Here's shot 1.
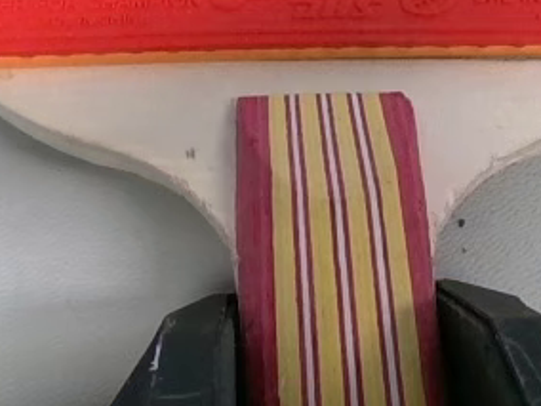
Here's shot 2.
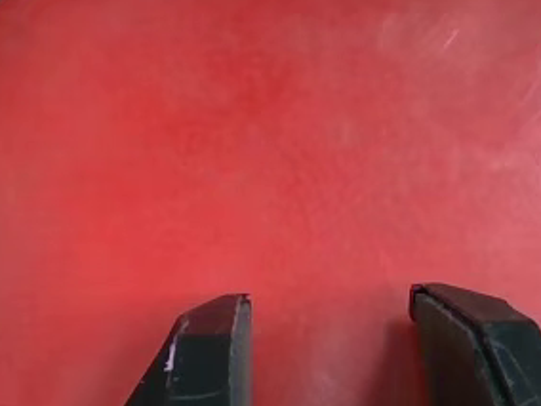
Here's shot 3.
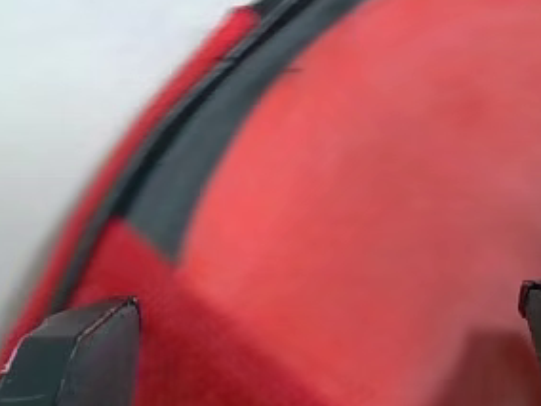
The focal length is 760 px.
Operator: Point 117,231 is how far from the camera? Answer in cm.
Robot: Point 117,231 sits about 12 cm away.
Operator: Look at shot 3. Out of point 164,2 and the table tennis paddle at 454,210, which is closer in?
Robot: The table tennis paddle at 454,210 is closer.
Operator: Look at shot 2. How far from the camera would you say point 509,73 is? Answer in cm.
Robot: The depth is 13 cm.
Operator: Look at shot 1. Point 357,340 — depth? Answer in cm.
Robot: Maybe 9 cm.
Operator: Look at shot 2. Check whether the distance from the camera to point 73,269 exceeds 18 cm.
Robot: no
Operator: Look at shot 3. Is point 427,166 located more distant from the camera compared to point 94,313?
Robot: yes
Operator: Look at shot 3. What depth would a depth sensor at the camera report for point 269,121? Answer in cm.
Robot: Roughly 13 cm.
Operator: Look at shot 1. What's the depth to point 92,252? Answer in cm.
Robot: Roughly 11 cm from the viewpoint.
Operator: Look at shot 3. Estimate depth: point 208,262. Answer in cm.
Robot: Somewhere near 11 cm.
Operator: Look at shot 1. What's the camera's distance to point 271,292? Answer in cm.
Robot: The camera is 9 cm from point 271,292.
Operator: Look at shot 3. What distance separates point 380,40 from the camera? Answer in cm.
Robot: It's 14 cm away.
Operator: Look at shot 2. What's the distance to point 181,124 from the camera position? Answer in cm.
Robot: It's roughly 12 cm from the lens.
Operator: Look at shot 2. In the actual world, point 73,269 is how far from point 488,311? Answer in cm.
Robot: Best guess: 6 cm.
